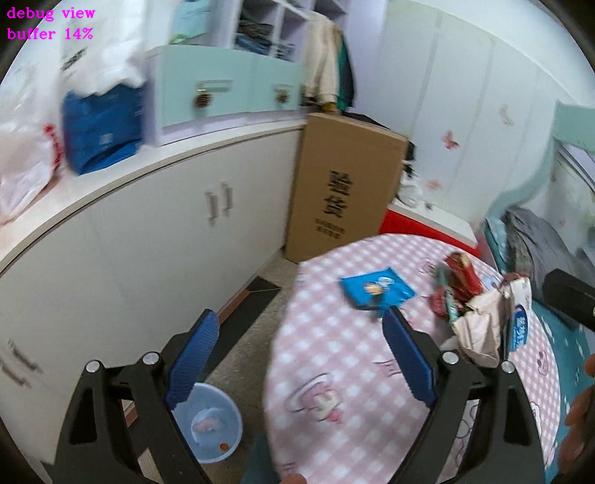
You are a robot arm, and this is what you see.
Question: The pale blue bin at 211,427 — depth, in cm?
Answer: 56.6

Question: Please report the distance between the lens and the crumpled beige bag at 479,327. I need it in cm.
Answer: 20.7

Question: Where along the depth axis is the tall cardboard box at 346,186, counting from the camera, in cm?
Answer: 97.2

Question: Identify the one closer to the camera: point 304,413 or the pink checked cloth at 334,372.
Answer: point 304,413

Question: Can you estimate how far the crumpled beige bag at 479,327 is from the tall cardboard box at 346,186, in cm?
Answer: 85.1

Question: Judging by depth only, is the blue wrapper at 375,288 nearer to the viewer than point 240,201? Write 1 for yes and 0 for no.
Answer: 1

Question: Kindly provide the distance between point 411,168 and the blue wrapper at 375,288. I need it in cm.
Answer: 143.0

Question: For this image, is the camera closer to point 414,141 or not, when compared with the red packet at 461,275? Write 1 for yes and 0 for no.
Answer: 0

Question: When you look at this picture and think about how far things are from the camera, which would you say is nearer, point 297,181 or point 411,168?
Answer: point 297,181

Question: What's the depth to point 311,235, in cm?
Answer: 119.4

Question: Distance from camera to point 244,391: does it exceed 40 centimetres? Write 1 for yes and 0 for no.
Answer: 1

